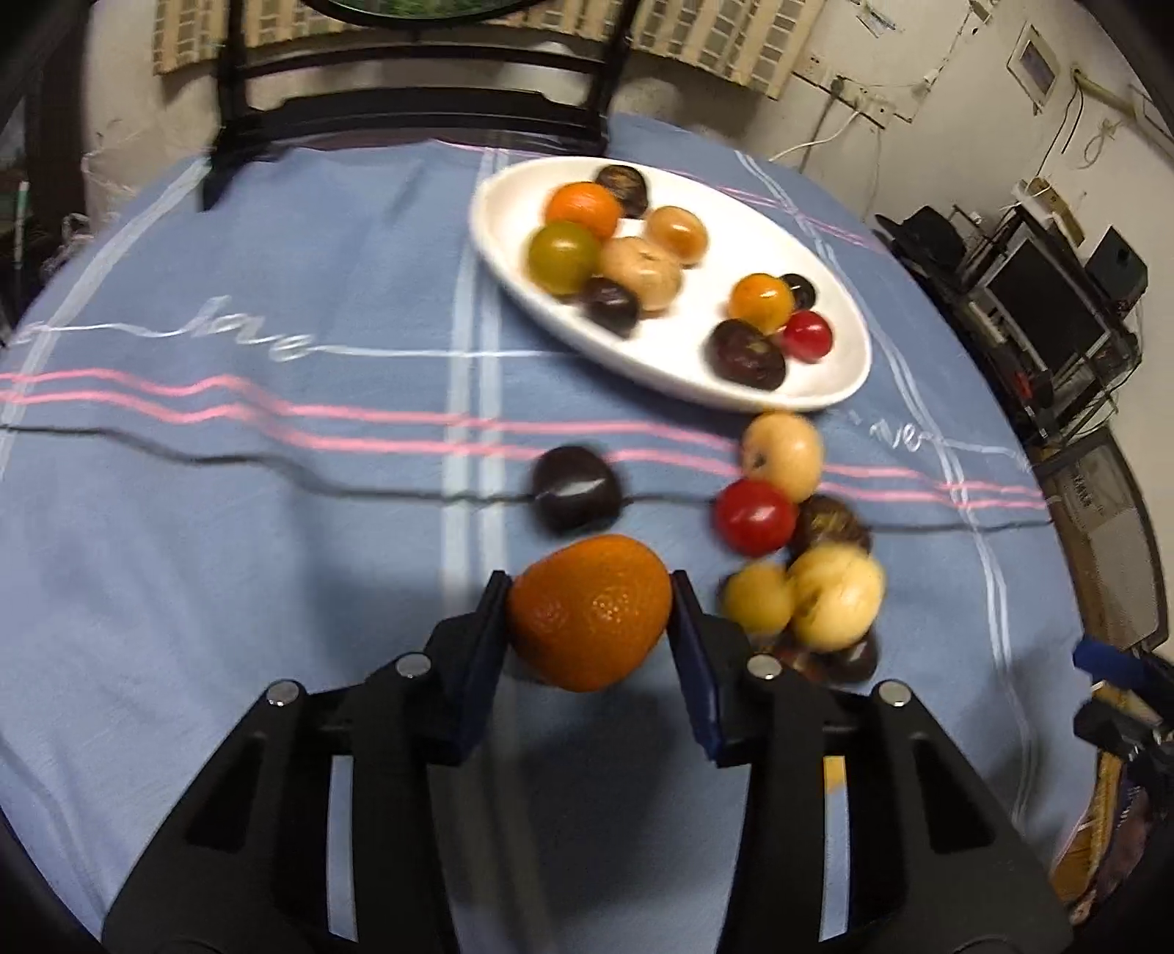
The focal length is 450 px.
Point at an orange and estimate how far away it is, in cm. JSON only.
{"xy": [588, 610], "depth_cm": 9.6}
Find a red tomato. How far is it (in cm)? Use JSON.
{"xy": [756, 518], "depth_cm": 16.0}
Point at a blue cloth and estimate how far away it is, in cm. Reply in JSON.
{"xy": [323, 326], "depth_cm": 18.1}
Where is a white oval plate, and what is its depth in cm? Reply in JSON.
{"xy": [768, 253], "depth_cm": 30.3}
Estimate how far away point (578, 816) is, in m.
0.11
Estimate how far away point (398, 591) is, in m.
0.14
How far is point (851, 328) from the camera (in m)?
0.25
